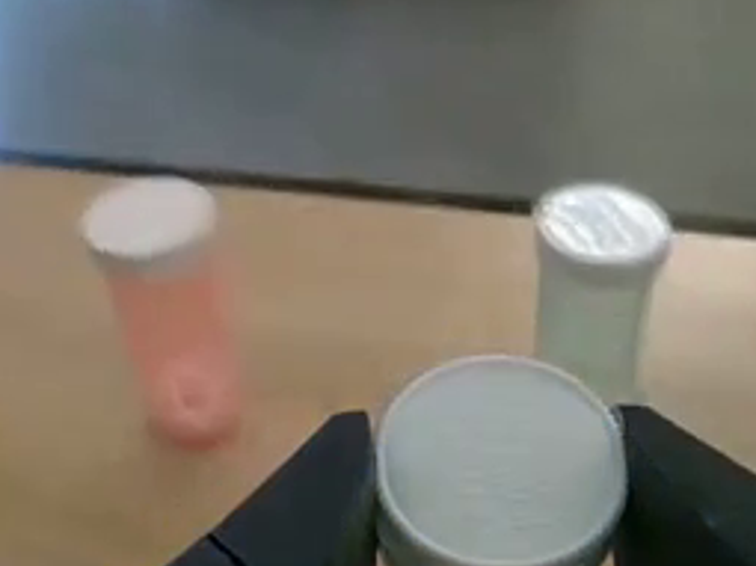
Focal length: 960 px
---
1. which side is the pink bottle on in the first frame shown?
left
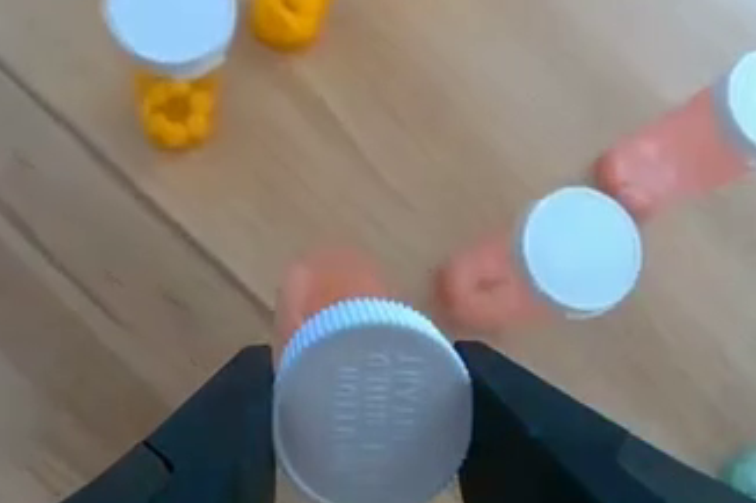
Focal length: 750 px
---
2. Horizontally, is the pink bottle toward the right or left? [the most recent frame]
right
